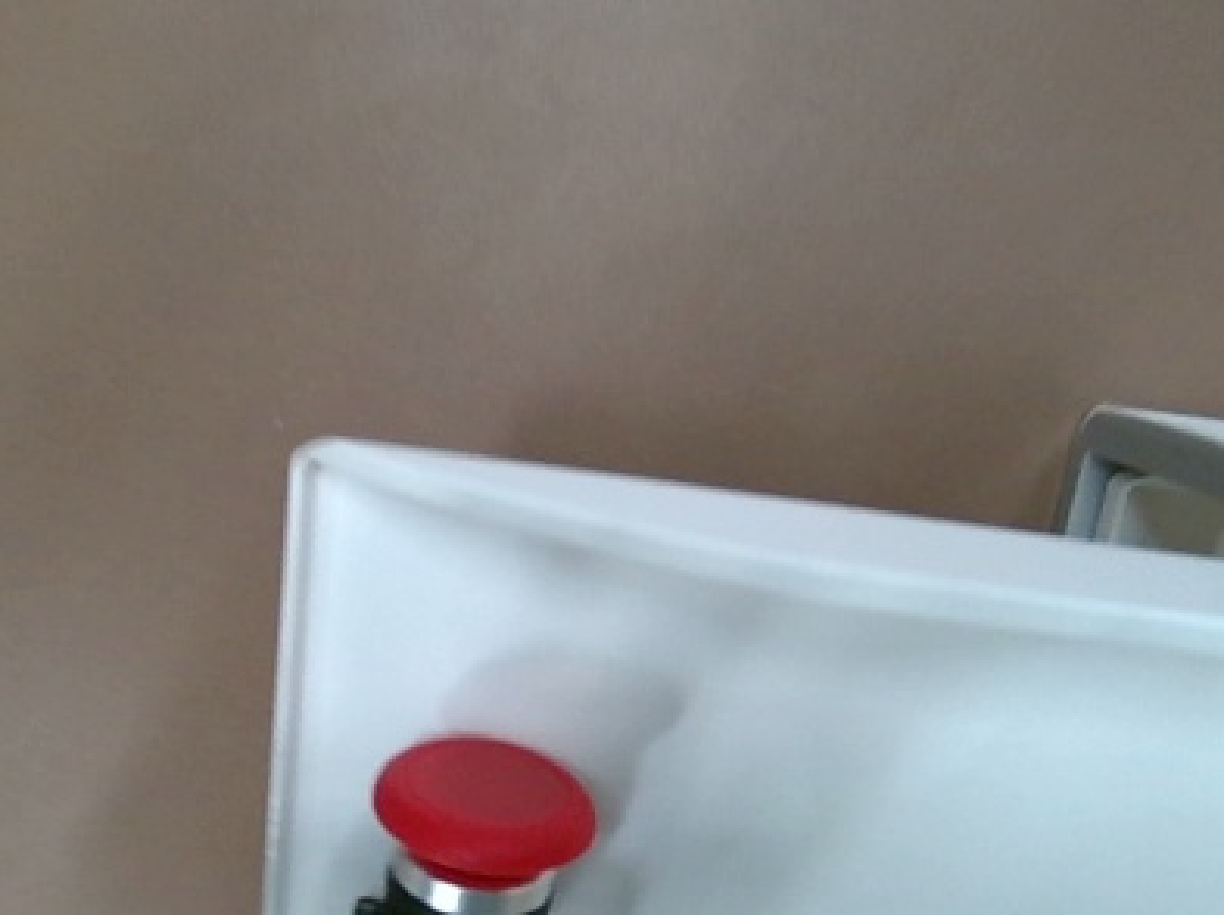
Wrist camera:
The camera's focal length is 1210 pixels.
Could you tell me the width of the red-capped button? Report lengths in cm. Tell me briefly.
Something like 3.7 cm.

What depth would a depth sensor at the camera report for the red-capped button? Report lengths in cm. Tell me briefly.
Approximately 20.4 cm.

